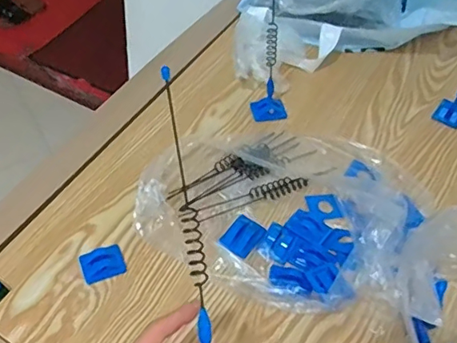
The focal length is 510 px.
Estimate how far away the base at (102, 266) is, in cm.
53.2
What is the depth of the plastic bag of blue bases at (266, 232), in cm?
56.1
